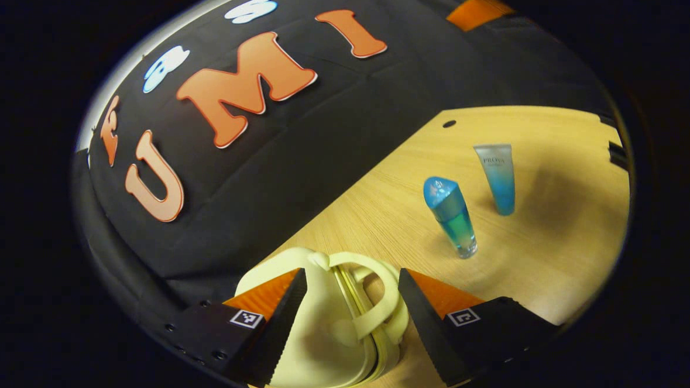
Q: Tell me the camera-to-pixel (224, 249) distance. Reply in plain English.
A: The distance between the lens and pixel (224, 249) is 59.4 cm.
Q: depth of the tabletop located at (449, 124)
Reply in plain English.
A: Along the camera's viewing axis, the tabletop located at (449, 124) is 56.9 cm out.
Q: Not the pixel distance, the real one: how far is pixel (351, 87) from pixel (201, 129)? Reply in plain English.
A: The actual distance between pixel (351, 87) and pixel (201, 129) is close to 51.1 cm.
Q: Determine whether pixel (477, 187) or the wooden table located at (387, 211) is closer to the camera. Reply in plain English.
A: Depth-wise, of pixel (477, 187) and the wooden table located at (387, 211), the nearer is pixel (477, 187).
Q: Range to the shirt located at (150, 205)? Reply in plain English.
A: I can't see the shirt here.
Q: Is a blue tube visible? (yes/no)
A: Yes.
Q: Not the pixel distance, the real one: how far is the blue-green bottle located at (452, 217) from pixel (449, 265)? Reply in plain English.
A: A straight line from the blue-green bottle located at (452, 217) to pixel (449, 265) would be 12.7 cm long.
